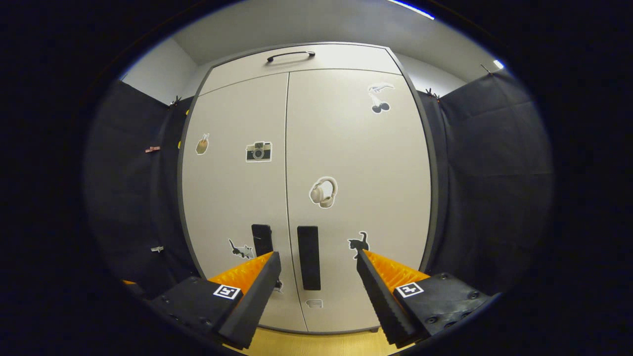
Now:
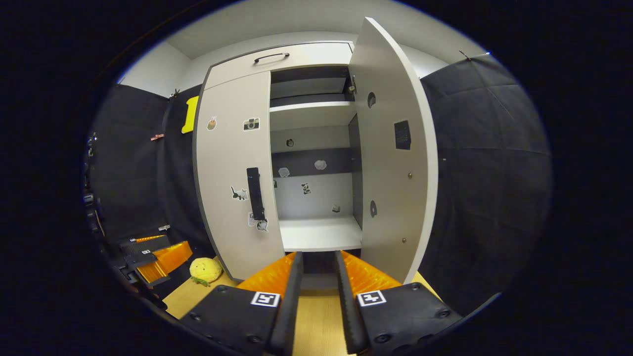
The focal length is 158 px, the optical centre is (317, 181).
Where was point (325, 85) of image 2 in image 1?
hidden
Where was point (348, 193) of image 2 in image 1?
hidden
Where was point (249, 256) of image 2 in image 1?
hidden
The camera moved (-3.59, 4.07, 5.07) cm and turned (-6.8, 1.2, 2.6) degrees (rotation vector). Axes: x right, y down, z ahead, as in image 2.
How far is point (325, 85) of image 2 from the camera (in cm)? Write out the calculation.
Same point in image 1: hidden, so can't triangulate
Estimated depth ≈ 53.4 cm
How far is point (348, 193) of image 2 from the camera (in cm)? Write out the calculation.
Same point in image 1: hidden, so can't triangulate
Estimated depth ≈ 68.8 cm
